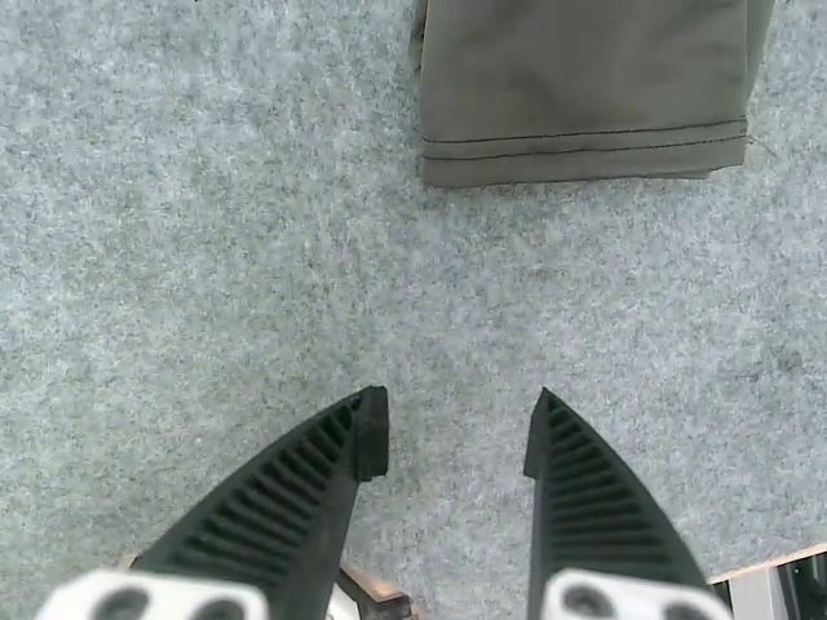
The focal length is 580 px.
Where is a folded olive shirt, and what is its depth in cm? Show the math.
Location: (582, 78)
Edge pixels: (420, 93), (750, 93)
Apparent span = 750 − 420 = 330 px
True span ≈ 13.9 cm
Distance = focal length × true span ÷ apparent span = 580 × 13.9 ÷ 330 = 24.4 cm
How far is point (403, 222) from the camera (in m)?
0.254
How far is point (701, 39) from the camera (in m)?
0.241
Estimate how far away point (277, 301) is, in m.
0.249
